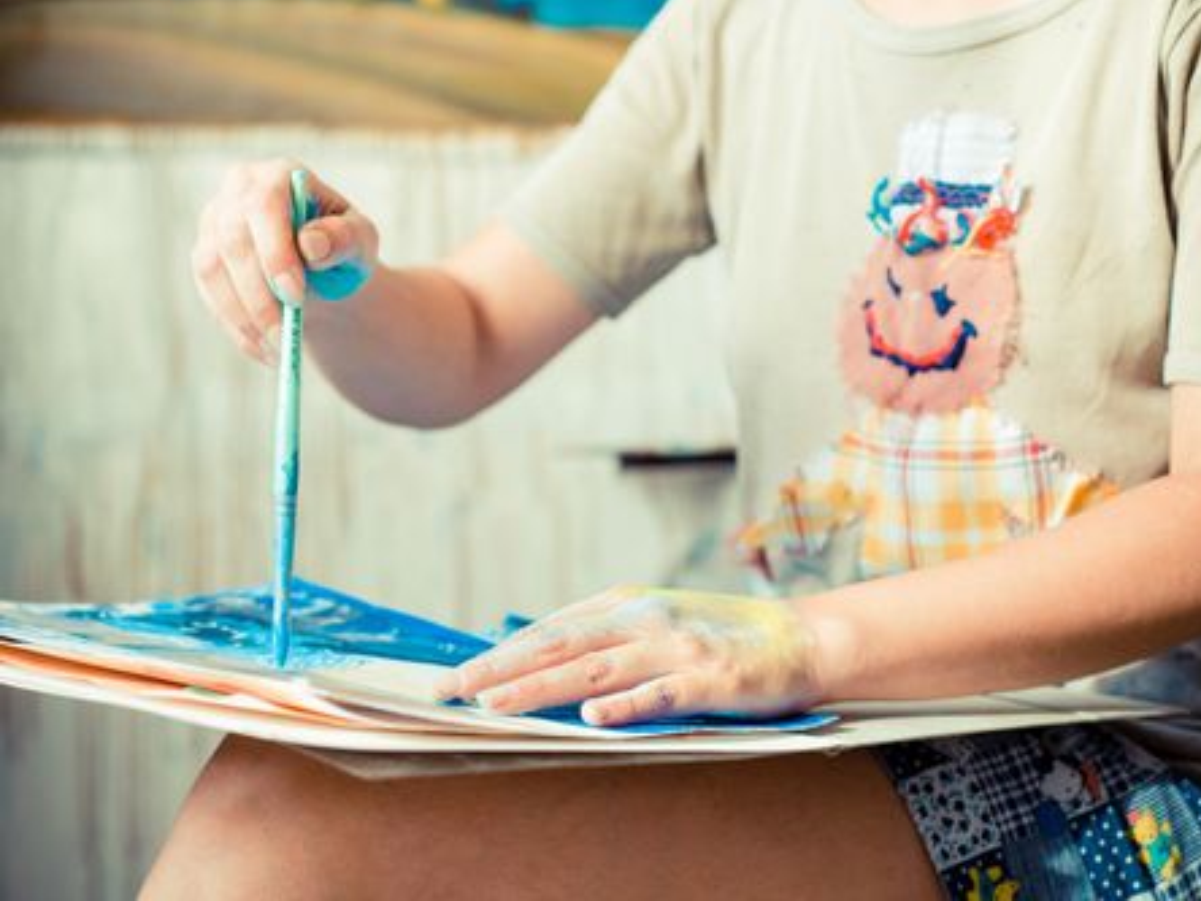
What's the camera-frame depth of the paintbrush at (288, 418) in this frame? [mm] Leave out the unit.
1181
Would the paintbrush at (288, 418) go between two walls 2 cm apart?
Yes.
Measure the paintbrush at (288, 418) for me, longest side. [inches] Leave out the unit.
8.7
